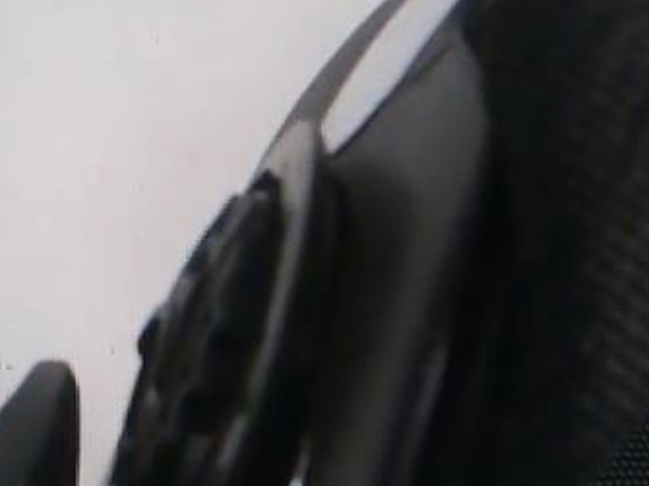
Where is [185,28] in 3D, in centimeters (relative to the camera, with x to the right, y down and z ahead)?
(-8.5, -13.2, 57.3)

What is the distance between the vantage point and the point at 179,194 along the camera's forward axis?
60.9 centimetres

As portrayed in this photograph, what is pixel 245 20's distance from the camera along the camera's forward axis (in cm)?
56.2

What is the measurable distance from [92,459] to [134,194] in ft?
0.661

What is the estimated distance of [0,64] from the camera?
0.616m

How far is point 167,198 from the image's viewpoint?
61.1 cm

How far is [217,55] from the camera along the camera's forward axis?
0.573 metres

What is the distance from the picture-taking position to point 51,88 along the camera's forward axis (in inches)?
24.05

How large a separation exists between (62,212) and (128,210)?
0.165ft

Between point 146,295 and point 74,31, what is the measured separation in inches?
7.10

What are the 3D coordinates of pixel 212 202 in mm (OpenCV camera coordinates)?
(-71, -26, 602)

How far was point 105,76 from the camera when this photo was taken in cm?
59.9

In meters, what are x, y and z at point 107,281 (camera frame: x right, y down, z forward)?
(-0.147, 0.027, 0.640)

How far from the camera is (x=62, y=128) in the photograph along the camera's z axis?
61.7 centimetres

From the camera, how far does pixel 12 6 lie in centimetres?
59.9
